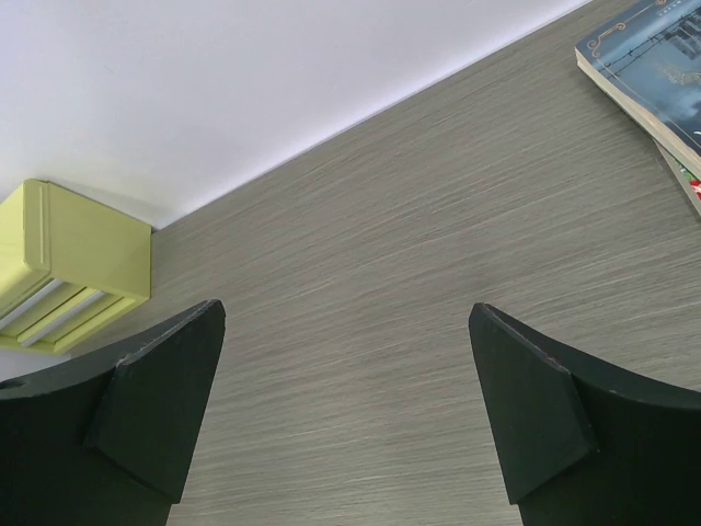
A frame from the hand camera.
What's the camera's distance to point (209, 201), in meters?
about 0.693 meters
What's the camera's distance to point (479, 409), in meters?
about 0.373 meters
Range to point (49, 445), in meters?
about 0.066 meters
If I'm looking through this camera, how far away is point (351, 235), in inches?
about 20.2 inches
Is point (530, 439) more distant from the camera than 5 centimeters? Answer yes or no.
yes
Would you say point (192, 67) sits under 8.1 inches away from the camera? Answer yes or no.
no
